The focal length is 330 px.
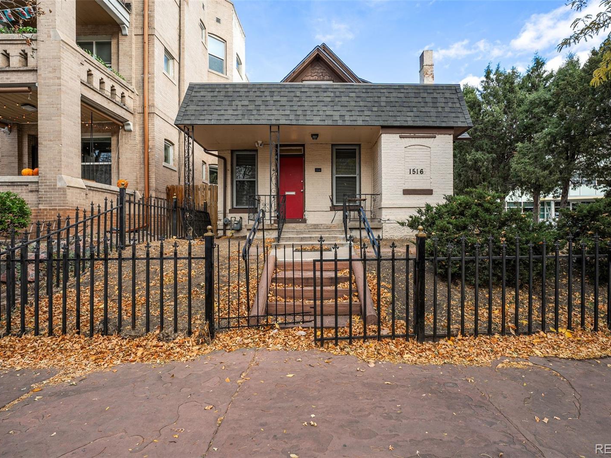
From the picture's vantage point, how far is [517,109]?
1921cm

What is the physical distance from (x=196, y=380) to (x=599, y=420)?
351cm

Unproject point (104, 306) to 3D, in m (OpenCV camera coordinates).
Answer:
(-2.43, 0.94, 4.08)

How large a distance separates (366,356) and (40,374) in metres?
3.44

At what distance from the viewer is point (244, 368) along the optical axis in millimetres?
3480

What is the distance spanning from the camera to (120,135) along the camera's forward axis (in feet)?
43.2

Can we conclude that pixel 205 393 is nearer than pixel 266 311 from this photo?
Yes

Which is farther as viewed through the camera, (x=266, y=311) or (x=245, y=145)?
(x=245, y=145)

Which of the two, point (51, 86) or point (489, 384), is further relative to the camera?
point (51, 86)

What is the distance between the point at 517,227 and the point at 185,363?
18.0 ft

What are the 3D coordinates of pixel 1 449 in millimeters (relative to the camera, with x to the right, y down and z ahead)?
(-2106, 1534, 2371)

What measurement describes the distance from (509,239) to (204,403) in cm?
505

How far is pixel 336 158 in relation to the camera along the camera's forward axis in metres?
12.4

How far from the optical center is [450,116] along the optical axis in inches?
412

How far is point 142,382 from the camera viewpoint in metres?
3.26

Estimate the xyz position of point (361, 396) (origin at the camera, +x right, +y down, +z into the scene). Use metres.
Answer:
(0.51, 1.51, 2.90)

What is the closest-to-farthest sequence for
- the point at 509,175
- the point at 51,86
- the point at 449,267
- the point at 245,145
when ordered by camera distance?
the point at 449,267, the point at 51,86, the point at 245,145, the point at 509,175

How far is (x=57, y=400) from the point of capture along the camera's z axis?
2998 millimetres

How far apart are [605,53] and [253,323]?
7725 mm

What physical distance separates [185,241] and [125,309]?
14.9 ft

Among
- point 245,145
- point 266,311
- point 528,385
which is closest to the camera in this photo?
point 528,385

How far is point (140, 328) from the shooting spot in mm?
4347

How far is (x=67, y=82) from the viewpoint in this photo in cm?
968
